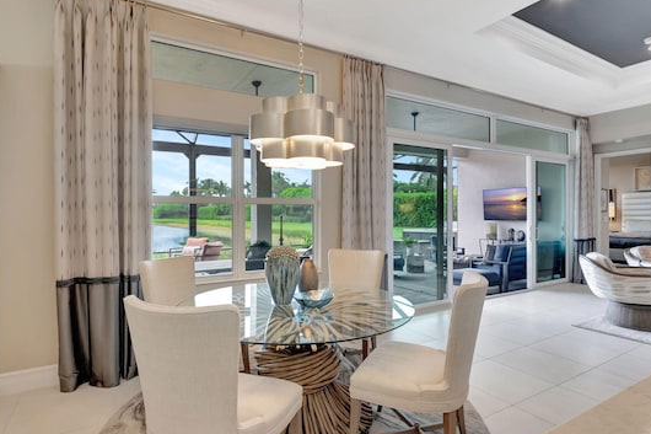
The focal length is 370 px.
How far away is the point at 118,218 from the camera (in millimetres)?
2911

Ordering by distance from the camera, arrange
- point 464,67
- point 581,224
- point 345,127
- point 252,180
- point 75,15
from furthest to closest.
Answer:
point 581,224 > point 464,67 > point 252,180 > point 75,15 > point 345,127

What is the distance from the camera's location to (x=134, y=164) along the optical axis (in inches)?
116

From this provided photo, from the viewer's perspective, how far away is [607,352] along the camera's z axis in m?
3.38

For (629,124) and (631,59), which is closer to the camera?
(631,59)

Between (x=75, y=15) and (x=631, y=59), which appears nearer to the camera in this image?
(x=75, y=15)

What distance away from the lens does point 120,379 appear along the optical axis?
9.36 feet

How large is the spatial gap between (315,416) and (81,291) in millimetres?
1990

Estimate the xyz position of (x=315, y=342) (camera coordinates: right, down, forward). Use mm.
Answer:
(-47, 568, 1659)

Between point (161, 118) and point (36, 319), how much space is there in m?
1.83

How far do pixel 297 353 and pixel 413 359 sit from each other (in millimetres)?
642

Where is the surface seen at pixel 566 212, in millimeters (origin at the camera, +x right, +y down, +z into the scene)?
(4427, -82, 6834)

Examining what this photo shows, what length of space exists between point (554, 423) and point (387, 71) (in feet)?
12.5

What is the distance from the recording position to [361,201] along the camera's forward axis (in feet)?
13.6

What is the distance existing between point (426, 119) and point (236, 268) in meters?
3.13

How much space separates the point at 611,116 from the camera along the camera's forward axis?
21.8 feet

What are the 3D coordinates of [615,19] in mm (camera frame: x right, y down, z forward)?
(3031, -2056, 3980)

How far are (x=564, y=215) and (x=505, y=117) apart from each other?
246 centimetres

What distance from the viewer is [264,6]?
3.41m

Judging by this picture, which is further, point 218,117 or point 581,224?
point 581,224

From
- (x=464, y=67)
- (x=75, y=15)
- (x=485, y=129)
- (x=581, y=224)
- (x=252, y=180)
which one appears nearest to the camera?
(x=75, y=15)

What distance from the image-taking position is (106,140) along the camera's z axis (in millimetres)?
2842

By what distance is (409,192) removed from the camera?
4824 millimetres
